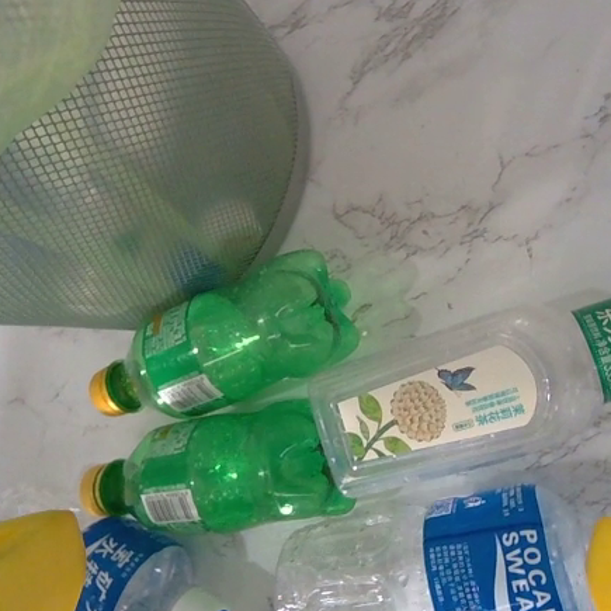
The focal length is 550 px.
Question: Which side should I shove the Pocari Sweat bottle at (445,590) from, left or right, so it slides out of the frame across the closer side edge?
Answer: left

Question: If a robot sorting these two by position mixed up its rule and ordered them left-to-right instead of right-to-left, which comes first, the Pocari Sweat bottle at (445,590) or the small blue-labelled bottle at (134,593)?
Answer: the small blue-labelled bottle

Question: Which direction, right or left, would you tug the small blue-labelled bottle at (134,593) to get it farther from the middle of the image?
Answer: left

